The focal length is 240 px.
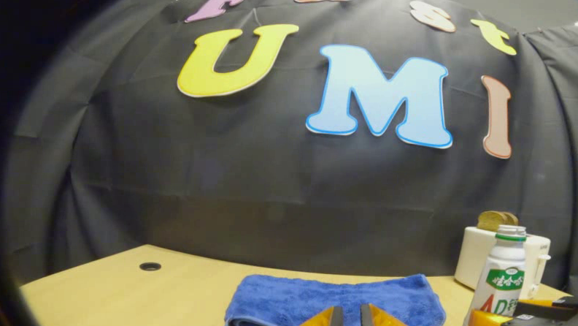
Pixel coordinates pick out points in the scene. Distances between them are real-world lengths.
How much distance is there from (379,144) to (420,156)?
0.394ft

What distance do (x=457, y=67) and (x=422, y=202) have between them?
1.809ft

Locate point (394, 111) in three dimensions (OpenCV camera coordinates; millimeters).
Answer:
(275, -171, 588)

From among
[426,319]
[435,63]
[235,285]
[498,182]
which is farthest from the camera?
[435,63]

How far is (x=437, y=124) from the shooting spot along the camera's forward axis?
564mm

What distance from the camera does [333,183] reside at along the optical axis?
586mm

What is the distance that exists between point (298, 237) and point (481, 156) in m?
0.612

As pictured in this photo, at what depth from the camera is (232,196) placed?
618mm

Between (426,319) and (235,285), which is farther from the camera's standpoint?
(235,285)

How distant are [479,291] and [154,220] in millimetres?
807

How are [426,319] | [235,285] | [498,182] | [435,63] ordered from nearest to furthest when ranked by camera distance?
1. [426,319]
2. [235,285]
3. [498,182]
4. [435,63]

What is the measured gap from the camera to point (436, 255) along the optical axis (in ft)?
1.703

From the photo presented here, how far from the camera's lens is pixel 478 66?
1.917 feet

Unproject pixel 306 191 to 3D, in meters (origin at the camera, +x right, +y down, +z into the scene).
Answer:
(0.045, 0.080, 0.593)

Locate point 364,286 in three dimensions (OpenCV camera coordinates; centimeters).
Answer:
(14.2, 27.9, 39.5)

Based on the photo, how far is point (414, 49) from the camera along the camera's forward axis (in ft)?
2.045

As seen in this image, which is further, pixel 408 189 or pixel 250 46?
pixel 250 46

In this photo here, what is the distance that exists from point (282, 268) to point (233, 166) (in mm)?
337

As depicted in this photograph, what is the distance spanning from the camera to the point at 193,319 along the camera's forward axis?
10.88 inches

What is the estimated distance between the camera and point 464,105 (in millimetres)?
571

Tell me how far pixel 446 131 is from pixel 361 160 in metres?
0.273

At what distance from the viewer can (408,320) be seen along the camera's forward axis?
25.4 centimetres

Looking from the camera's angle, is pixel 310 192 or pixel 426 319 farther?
pixel 310 192
